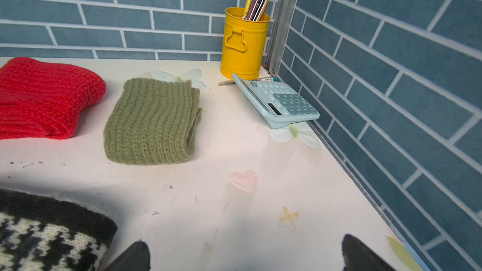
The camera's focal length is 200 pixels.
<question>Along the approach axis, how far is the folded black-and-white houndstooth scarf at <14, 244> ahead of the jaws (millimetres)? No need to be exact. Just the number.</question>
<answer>24</answer>
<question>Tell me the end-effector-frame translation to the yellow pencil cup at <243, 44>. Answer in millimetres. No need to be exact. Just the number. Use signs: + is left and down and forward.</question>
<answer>[-7, -55, 371]</answer>
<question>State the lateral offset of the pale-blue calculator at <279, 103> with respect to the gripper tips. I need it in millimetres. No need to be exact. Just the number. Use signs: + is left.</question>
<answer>-71</answer>
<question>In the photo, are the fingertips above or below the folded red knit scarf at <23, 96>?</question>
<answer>Below.</answer>
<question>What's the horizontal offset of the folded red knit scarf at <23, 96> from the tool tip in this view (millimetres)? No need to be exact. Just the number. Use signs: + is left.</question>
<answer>258</answer>
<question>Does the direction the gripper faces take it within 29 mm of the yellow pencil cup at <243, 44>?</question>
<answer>No.</answer>
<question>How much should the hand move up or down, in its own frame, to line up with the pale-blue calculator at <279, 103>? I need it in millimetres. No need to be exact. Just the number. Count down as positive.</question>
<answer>33</answer>
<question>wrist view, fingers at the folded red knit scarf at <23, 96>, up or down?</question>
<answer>up</answer>
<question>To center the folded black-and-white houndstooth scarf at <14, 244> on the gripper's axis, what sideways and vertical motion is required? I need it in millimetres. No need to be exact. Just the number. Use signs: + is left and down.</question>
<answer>[151, 34]</answer>
